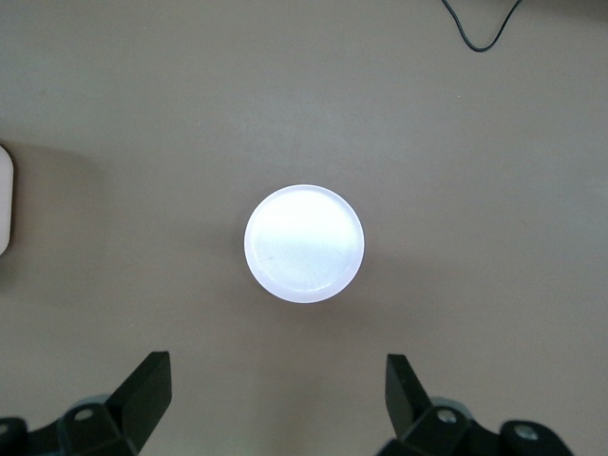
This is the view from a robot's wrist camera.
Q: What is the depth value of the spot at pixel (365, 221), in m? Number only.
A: 0.581
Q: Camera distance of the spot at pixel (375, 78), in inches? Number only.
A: 21.8
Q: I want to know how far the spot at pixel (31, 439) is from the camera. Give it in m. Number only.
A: 0.102
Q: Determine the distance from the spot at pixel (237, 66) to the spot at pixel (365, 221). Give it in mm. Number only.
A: 309
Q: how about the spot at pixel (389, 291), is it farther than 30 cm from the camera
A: Yes
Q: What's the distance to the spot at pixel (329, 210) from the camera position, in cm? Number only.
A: 57.3
